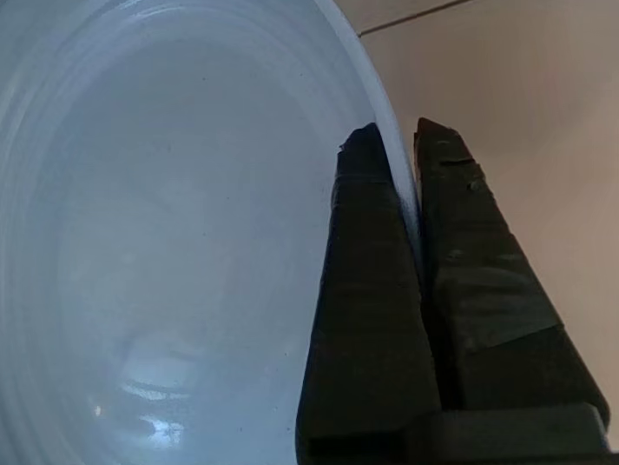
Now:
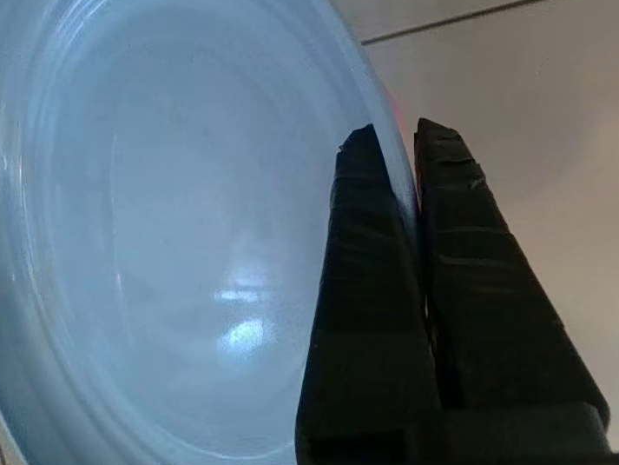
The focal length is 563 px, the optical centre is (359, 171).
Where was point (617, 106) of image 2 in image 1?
[541, 75]
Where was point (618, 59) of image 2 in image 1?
[542, 38]
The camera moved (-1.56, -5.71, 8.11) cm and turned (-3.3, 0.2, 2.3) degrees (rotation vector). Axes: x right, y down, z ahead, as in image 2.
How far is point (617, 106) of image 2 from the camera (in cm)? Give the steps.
Same point in image 1: (541, 75)
Lens distortion: small
Without the rotation = (541, 75) rotated by (3.3, -0.2, -2.3) degrees = (536, 34)
Shift in x = 536 - 617 = -81 px
Pixels from centre = 536 - 359 = 177 px
Depth = (focal length * move right - pixels from centre * move ahead) / shift = (563 * (-1.56) - 177 * 8.11) / (-81) = (-878.28 - 1435.47) / (-81) = -2313.75 / (-81) = 28.6 cm
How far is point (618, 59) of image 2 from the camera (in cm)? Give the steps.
Same point in image 1: (542, 38)
Lens distortion: small
Without the rotation = (542, 38) rotated by (3.3, -0.2, -2.3) degrees = (536, -4)
Shift in x = 536 - 618 = -82 px
Pixels from centre = 536 - 359 = 177 px
Depth = (focal length * move right - pixels from centre * move ahead) / shift = (563 * (-1.56) - 177 * 8.11) / (-82) = (-878.28 - 1435.47) / (-82) = -2313.75 / (-82) = 28.2 cm
